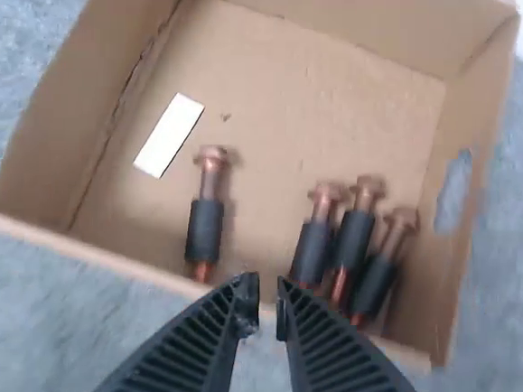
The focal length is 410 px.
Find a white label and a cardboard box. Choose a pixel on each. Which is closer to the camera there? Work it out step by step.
White label: pixel (169, 135), depth ≈ 24.0 cm
Cardboard box: pixel (78, 163), depth ≈ 21.3 cm
Comparison: 21.3 < 24.0
Answer: cardboard box
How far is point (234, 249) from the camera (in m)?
0.23
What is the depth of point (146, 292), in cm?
22.0
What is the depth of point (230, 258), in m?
0.23
